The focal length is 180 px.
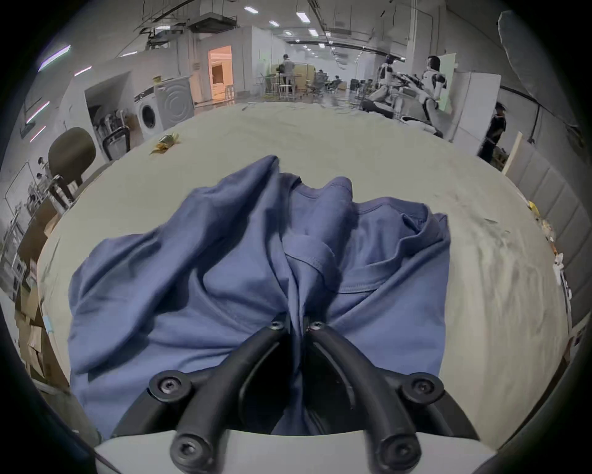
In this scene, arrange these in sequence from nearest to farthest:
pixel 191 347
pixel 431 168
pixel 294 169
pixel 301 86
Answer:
pixel 191 347, pixel 294 169, pixel 431 168, pixel 301 86

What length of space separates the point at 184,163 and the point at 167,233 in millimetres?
202

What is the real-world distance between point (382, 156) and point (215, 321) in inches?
14.33

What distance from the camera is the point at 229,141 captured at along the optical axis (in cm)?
31.9

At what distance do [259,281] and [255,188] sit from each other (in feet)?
0.30

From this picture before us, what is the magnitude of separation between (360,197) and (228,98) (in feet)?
22.29

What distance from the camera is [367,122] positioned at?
0.50m

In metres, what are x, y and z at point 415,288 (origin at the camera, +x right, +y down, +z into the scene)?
(0.096, 0.041, 0.118)

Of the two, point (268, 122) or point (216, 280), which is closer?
point (216, 280)

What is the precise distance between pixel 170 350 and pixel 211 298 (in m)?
0.06

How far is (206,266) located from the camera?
0.13 metres

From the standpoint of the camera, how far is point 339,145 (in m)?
0.31

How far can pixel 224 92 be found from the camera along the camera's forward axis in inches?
176.83

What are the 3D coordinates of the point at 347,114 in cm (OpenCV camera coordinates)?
(20.3, -48.9, 56.7)

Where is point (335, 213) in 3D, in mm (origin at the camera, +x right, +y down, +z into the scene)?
(32, -20, 139)

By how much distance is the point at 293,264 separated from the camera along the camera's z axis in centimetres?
11.8

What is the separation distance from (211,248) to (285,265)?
0.219 feet

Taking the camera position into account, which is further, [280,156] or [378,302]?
[280,156]

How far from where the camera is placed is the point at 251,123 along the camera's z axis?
0.41 metres

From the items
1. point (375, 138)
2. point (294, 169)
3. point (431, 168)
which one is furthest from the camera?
point (375, 138)

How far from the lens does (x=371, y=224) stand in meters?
0.15

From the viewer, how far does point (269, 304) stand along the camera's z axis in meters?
0.11

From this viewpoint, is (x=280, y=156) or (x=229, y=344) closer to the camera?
(x=229, y=344)
